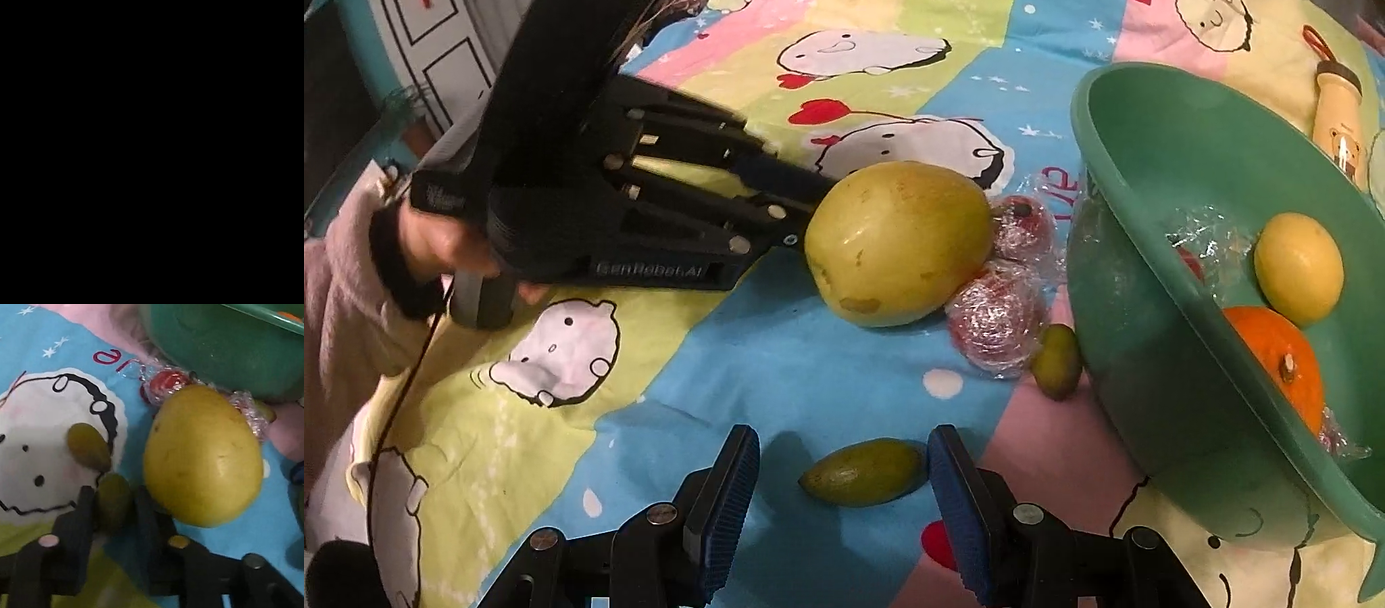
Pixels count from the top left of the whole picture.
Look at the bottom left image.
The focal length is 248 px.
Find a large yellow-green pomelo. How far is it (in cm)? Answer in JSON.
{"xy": [201, 459], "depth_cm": 8.2}
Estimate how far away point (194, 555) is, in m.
0.070
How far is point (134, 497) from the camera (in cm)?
11.4
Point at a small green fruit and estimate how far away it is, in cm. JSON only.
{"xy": [113, 505], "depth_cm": 10.8}
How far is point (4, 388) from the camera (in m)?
0.174
